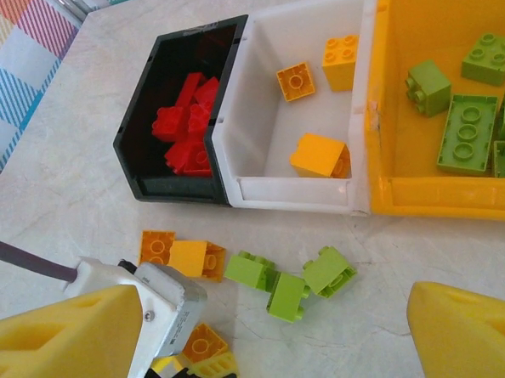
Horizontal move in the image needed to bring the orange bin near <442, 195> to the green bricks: left.
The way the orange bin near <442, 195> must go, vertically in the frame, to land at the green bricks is down.
